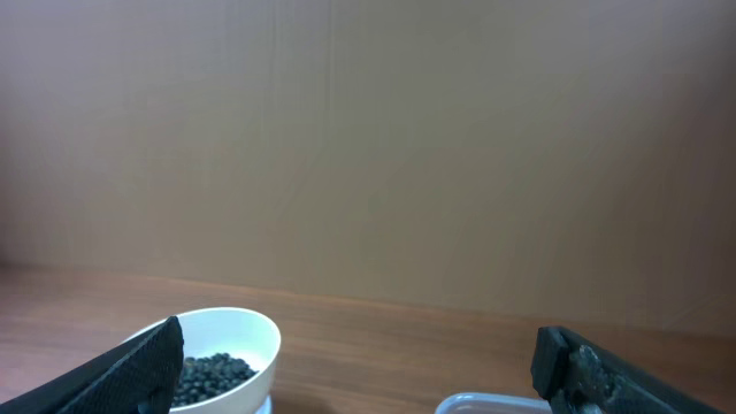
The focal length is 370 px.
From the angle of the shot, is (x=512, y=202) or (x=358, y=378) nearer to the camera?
(x=358, y=378)

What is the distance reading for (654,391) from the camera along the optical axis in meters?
0.062

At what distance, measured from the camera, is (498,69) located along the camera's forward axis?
543 mm

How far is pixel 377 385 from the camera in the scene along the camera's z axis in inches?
18.48

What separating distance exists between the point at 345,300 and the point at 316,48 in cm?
43.6

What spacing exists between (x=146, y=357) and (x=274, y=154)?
0.605 meters

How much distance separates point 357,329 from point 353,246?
0.476ft

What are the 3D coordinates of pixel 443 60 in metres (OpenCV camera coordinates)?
(0.119, -0.219, 0.558)

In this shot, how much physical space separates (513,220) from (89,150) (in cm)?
82.1

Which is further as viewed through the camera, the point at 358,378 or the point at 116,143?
the point at 116,143

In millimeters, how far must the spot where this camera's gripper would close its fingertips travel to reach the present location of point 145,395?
50

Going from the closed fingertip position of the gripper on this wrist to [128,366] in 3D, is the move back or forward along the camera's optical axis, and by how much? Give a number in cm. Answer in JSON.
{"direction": "back", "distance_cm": 2.3}

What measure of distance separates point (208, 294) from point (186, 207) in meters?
0.175

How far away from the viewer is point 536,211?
0.582m

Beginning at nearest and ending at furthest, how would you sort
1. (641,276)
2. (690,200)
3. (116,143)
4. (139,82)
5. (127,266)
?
(690,200)
(641,276)
(139,82)
(116,143)
(127,266)

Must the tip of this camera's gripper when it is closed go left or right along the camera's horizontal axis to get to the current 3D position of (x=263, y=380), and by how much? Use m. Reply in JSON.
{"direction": "left", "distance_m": 0.095}

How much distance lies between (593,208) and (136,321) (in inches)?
29.64

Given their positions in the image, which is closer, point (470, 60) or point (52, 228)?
point (470, 60)

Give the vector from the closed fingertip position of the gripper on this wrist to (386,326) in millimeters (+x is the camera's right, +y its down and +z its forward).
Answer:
(37, 159, 508)

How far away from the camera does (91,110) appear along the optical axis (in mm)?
723

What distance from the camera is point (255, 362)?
1.429 feet

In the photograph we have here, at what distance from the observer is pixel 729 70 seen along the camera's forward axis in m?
0.481

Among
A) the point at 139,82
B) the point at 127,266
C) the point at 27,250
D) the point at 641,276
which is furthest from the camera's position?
the point at 27,250

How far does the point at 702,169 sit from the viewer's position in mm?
516

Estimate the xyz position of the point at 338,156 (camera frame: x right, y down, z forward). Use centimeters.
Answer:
(-4.3, -8.4, 63.4)

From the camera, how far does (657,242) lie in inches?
21.77

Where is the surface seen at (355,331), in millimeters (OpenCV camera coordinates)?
(-13, 197, 585)
